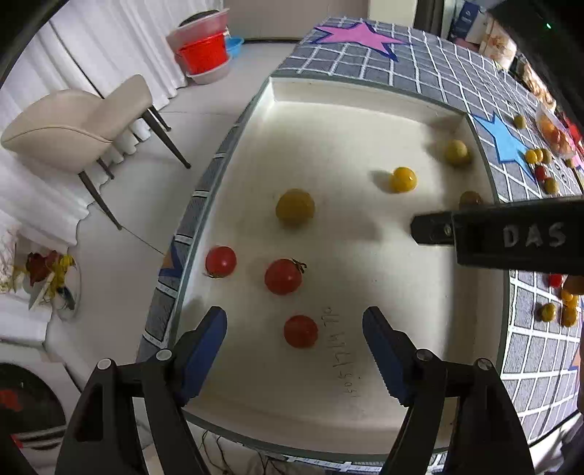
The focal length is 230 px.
depth excess of the surface at x=286, y=182 over the surface at x=174, y=380	109 millimeters
Euclidean distance the surface at x=130, y=200 to the surface at x=160, y=102	762 millimeters
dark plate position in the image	not in the image
pixel of the dark-yellow tomato	x=470, y=198
the white tray near x=365, y=121 distance from the surface at x=439, y=231	141 millimeters
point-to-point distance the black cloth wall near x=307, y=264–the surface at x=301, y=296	can't see any black cloth wall
